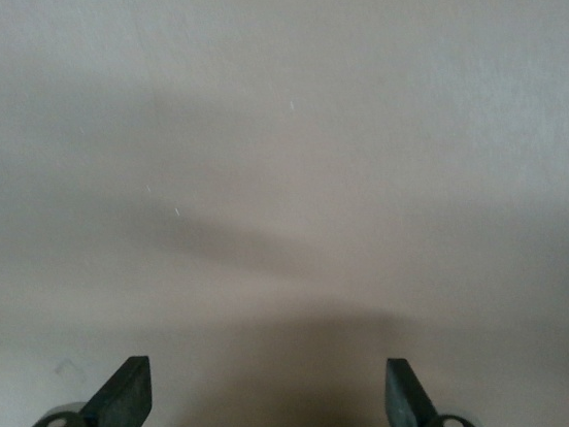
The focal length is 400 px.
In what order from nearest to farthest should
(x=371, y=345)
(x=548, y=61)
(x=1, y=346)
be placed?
1. (x=548, y=61)
2. (x=371, y=345)
3. (x=1, y=346)

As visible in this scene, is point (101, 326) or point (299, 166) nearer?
point (299, 166)

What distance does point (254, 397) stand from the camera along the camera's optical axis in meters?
0.32

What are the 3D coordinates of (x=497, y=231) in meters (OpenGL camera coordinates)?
(0.148, -0.013, -0.272)

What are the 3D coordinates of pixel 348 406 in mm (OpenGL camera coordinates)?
(53, -158, -317)

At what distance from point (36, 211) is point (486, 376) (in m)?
0.36

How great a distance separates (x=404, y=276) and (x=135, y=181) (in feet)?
0.67

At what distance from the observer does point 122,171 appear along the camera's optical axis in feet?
0.93

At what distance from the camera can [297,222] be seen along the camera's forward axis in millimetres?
282

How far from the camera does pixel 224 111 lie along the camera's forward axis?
267 mm

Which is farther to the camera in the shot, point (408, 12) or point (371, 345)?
point (371, 345)

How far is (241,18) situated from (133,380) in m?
0.21

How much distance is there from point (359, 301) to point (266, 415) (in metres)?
0.13

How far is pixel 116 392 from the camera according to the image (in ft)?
0.40

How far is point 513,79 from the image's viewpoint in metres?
0.25

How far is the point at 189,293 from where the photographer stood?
0.30 m

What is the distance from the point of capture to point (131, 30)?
10.21 inches

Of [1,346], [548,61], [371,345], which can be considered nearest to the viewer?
[548,61]

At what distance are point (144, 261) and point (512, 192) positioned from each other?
265 mm

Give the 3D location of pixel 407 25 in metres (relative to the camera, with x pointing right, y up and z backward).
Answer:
(0.075, 0.115, -0.246)

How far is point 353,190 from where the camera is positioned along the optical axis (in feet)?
0.90

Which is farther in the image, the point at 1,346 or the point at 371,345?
the point at 1,346

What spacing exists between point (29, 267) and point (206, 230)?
0.14 m
